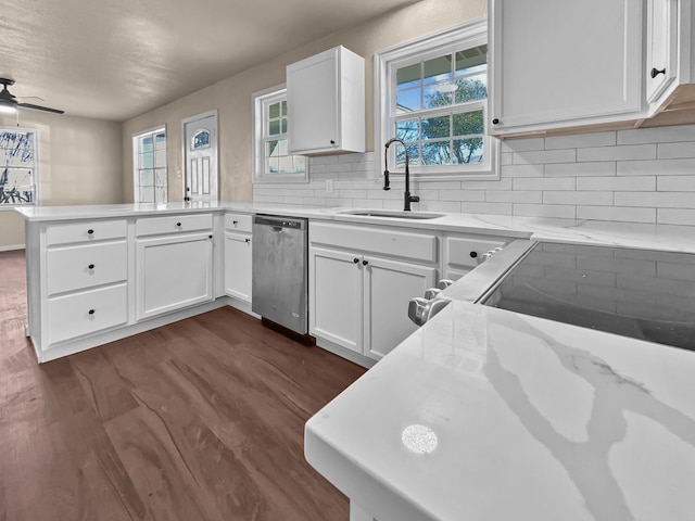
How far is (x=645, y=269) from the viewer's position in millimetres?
900

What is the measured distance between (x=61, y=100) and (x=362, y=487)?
7430mm

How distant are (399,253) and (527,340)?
5.26 feet

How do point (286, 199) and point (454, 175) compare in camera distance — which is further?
point (286, 199)

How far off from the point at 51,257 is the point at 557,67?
2998 millimetres

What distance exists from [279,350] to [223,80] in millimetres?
3497

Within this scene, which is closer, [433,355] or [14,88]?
[433,355]

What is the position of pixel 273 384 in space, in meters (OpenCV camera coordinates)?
(-0.42, 0.70, 2.13)

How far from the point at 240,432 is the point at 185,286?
1.77 metres

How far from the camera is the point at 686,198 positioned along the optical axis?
70.9 inches

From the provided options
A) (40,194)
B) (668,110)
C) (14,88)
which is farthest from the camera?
(40,194)

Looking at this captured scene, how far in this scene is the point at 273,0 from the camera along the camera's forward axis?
2.77 meters

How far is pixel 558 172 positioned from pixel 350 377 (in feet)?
5.56

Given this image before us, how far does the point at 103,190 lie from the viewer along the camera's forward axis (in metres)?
7.39

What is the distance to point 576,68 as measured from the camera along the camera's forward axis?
1.69 metres

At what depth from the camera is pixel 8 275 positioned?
467cm

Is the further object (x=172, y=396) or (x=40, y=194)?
(x=40, y=194)

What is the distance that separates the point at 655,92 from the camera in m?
1.37

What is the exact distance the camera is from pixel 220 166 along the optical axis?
464 cm

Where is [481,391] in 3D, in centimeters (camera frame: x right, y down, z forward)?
(12, 12, 34)

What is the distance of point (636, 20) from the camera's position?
154cm

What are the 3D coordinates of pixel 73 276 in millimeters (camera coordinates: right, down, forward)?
(-1781, 102, 2447)

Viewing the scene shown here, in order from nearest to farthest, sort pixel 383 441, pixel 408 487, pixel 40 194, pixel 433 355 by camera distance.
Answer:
pixel 408 487
pixel 383 441
pixel 433 355
pixel 40 194
